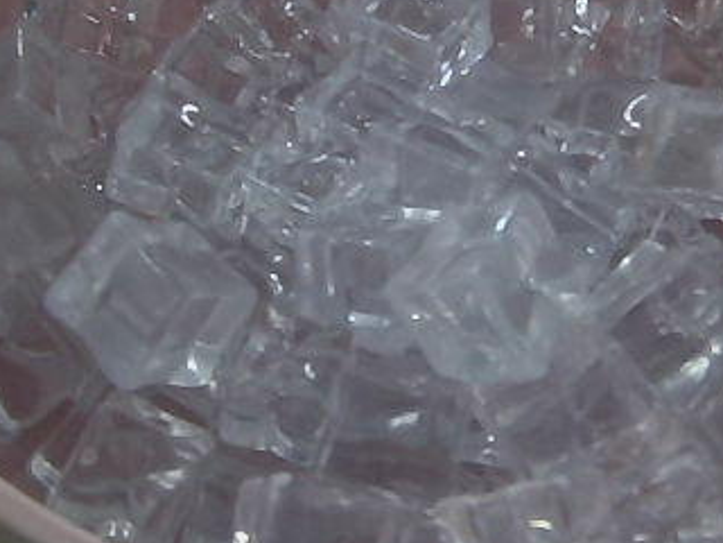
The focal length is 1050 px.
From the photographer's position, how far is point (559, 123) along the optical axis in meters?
0.210

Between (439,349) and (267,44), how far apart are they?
8.5 cm

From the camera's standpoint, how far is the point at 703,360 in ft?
0.584

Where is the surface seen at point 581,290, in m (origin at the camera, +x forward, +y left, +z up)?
(0.183, -0.038, -0.003)

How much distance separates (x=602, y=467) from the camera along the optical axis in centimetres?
16.7

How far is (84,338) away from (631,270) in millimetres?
93

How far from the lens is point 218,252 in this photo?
0.618 ft

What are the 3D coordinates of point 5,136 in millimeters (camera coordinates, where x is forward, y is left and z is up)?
(192, 66, 25)

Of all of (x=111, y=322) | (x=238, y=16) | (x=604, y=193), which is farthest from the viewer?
(x=238, y=16)

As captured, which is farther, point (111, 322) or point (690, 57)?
point (690, 57)

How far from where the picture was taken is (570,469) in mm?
168

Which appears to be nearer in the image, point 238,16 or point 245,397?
point 245,397

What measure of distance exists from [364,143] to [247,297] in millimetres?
43

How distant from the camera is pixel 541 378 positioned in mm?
176

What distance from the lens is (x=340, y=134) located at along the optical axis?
206 mm

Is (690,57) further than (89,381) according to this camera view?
Yes

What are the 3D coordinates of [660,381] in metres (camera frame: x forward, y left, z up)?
(0.178, -0.050, -0.018)

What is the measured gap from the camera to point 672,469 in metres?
0.162

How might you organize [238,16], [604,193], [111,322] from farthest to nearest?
1. [238,16]
2. [604,193]
3. [111,322]

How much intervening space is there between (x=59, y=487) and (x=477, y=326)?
7.1cm

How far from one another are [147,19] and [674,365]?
12.8cm

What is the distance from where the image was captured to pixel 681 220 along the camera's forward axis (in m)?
0.192

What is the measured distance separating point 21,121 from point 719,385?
133 millimetres
